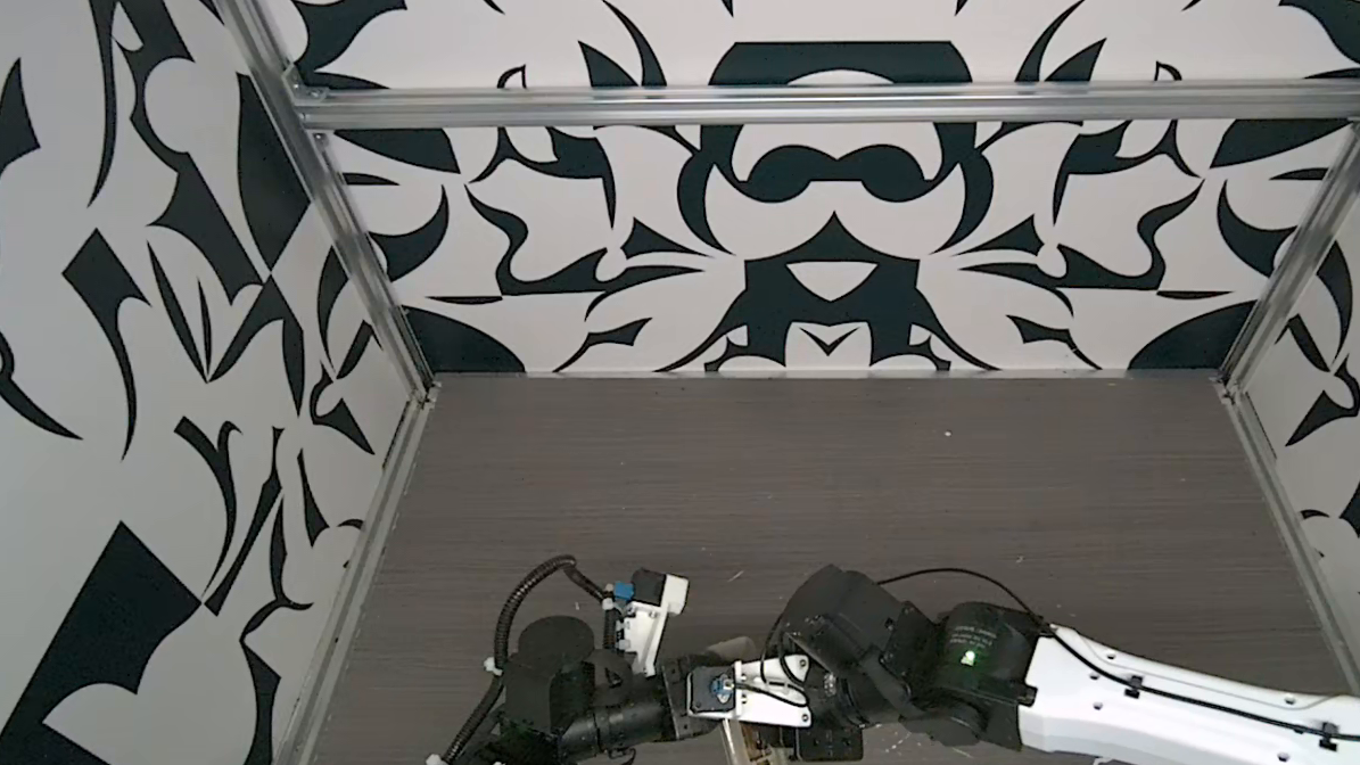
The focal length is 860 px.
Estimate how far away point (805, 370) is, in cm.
127.1
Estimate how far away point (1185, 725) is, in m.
0.472
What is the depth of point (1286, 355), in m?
1.174
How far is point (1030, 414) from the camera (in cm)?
122.3
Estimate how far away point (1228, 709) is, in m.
0.468
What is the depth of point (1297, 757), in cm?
44.5
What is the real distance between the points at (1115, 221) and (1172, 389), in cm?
28.6
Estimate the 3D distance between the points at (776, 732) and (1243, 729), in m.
0.321
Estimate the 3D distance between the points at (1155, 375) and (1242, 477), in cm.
20.3
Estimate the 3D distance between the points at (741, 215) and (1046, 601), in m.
0.598
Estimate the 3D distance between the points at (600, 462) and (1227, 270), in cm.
88.4
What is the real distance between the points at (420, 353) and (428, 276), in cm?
14.5
